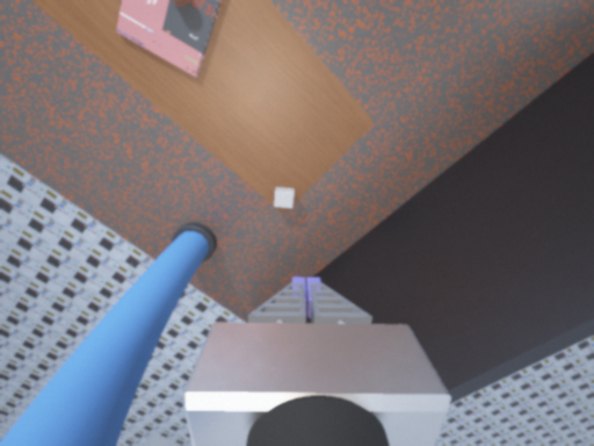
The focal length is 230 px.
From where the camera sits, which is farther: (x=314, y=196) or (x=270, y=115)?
(x=314, y=196)

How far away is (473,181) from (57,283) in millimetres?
2144

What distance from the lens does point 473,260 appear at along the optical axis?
0.950 feet

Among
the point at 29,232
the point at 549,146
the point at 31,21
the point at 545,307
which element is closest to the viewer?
the point at 545,307

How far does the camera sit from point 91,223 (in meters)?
1.305

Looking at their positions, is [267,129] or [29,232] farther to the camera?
[29,232]

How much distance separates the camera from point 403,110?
414 mm

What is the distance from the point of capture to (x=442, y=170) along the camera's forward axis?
456mm

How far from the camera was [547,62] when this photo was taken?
0.385 meters

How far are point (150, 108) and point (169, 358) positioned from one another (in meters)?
1.927

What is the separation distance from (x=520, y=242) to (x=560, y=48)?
14.46 inches

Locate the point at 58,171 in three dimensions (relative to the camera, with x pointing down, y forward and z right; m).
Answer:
(-0.100, 0.455, -0.463)

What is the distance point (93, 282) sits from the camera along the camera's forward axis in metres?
1.467

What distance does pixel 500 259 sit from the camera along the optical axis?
267mm

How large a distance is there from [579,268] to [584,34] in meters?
0.424

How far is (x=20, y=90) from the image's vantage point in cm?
39.9

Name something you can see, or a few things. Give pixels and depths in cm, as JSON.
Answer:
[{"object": "block", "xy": [284, 198], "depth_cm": 44.8}]

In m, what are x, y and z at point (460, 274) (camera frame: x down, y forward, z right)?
(0.064, 0.291, 0.202)
